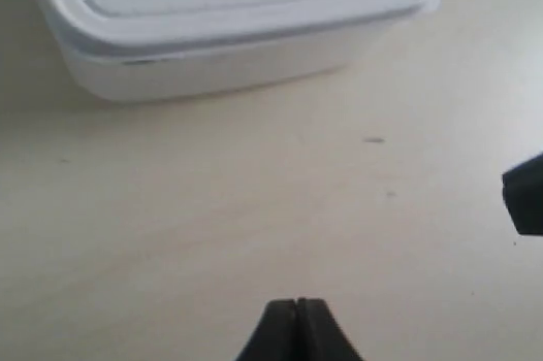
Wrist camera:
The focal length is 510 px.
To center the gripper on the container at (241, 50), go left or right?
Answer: Left
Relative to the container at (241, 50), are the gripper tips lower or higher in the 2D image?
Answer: Lower
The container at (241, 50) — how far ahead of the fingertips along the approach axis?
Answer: 12.8 cm
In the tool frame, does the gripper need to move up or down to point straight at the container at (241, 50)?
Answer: Up
